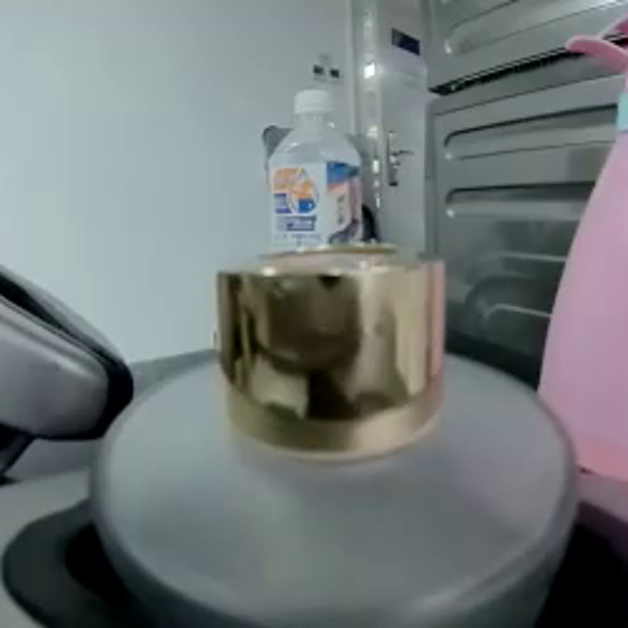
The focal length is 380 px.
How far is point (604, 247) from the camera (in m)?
0.137
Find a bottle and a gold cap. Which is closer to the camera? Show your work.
Bottle: pixel (312, 169), depth ≈ 27.3 cm
Gold cap: pixel (330, 342), depth ≈ 6.9 cm
Comparison: 6.9 < 27.3
Answer: gold cap
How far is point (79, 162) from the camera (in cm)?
141.8
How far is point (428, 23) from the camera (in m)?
0.596
